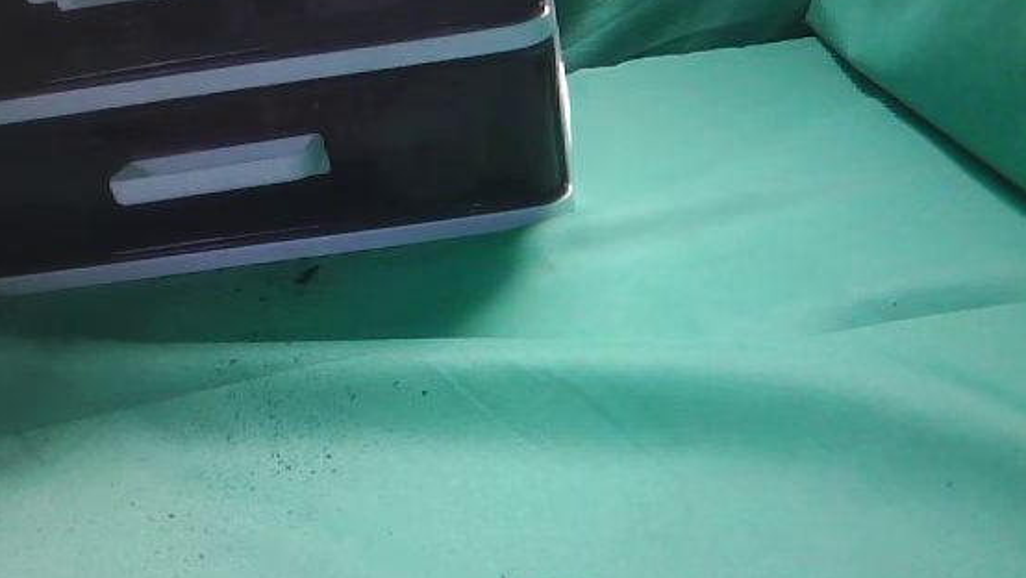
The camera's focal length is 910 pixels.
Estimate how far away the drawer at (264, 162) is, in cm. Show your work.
Real size: about 8.5 cm
Edges: (253, 91), (279, 255)
Size in the image = sqrt((279 - 253)^2 + (255 - 91)^2) = 166 px
Depth = focal length * real size / size in the image = 910 * 8.5 / 166 = 46.6 cm
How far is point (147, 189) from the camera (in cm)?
44.0
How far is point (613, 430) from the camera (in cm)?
34.0
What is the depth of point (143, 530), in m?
0.336
